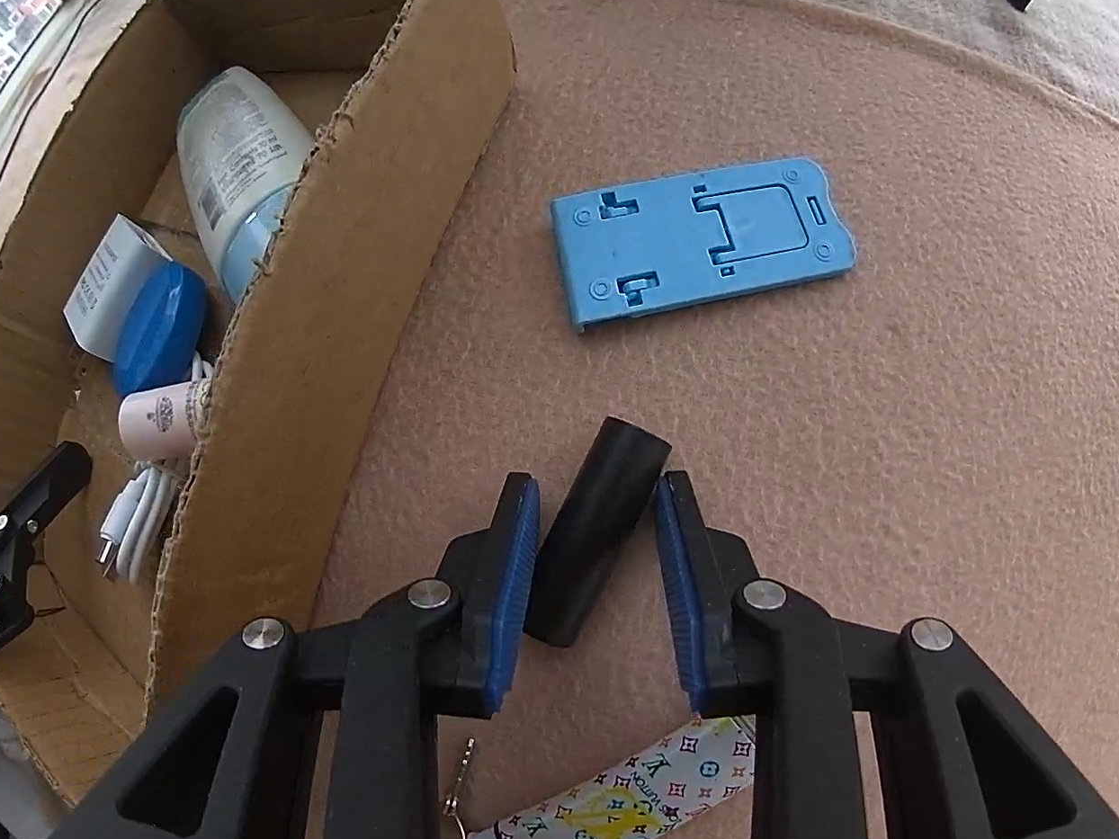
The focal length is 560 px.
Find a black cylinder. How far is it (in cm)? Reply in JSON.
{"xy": [610, 494], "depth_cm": 11.4}
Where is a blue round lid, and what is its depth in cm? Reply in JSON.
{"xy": [160, 327], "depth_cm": 12.9}
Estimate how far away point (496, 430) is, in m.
0.134
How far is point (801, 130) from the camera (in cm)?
15.0
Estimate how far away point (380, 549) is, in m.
0.128
